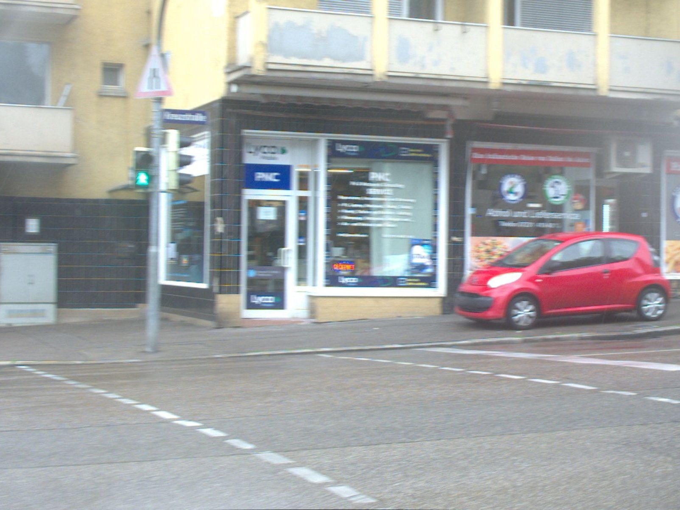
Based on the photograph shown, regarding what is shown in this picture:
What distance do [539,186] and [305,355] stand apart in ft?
24.6

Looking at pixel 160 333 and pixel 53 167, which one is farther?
pixel 53 167

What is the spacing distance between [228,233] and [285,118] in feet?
7.10

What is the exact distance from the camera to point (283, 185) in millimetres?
25023

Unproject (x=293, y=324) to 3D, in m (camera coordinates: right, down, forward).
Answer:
(-0.78, 1.18, 24.62)

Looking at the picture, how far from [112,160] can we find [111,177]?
1.16 ft

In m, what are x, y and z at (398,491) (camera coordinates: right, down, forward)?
(0.34, 1.37, 8.52)

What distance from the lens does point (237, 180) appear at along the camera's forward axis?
2426 cm

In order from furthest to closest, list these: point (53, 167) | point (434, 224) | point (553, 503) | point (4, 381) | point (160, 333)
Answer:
point (53, 167)
point (434, 224)
point (160, 333)
point (4, 381)
point (553, 503)

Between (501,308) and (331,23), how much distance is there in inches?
206

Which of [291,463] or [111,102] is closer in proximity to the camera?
[291,463]

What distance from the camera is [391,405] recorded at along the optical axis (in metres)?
12.6

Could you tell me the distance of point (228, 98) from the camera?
24355mm

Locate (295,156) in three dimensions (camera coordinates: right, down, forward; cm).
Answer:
(-77, -169, 2510)

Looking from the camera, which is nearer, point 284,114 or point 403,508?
point 403,508

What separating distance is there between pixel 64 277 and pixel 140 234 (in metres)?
1.84

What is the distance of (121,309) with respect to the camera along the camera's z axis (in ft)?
97.0

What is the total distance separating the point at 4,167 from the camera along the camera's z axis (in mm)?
28773

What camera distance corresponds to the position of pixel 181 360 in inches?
781

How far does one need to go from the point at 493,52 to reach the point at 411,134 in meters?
2.08

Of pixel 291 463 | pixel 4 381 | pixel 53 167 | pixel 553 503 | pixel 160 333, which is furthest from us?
pixel 53 167

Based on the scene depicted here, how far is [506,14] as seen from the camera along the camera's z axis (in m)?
24.2

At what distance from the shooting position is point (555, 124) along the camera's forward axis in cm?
2630
